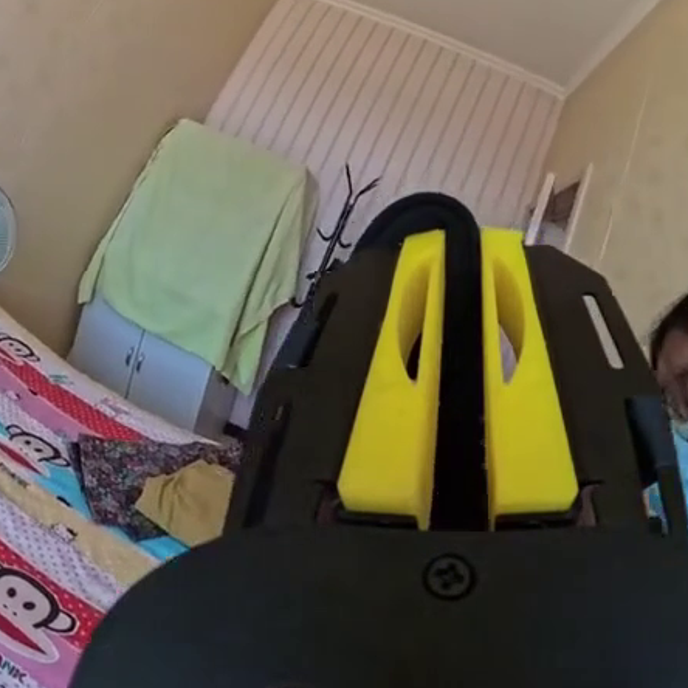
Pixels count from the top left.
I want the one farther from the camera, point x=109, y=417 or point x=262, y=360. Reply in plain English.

Point x=262, y=360 is more distant.

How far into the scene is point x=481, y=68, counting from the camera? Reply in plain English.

It's 2.46 m away.

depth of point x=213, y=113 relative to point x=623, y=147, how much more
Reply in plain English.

Depth difference is 1.15 m.

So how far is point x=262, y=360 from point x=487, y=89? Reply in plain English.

roughly 2.28 m

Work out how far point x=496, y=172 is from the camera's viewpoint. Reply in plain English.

Close to 2.50 m.

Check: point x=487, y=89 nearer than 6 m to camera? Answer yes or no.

Yes.

